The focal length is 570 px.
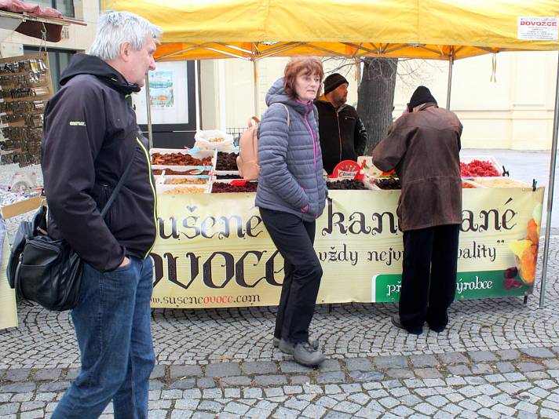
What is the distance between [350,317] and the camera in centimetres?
455

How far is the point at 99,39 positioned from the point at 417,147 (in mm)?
2455

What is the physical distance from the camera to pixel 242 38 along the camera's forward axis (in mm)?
4036

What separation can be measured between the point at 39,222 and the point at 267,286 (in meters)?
2.50

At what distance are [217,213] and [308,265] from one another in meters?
1.14

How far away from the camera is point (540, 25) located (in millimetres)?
4206

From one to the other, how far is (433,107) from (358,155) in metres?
2.23

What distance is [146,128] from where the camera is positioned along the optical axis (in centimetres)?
1089

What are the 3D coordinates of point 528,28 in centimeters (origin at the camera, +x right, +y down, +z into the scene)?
(184, -134, 421)

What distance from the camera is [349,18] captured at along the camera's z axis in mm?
4032

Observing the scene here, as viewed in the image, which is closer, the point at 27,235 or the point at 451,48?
the point at 27,235

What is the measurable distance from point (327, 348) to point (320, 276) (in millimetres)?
666

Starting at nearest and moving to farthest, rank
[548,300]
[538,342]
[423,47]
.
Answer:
[538,342] < [548,300] < [423,47]

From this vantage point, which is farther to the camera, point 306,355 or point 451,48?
point 451,48

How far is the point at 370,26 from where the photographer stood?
4.05 metres

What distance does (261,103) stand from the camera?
66.4 ft

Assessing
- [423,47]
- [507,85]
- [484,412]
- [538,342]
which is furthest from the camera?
[507,85]

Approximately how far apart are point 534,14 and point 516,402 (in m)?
2.78

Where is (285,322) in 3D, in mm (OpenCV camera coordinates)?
(38, 732, 3722)

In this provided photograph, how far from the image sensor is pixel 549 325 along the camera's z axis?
14.2 feet

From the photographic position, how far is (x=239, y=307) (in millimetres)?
4748

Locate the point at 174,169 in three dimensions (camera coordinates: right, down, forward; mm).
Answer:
(-969, -374, 5308)

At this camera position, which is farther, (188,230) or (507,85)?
(507,85)
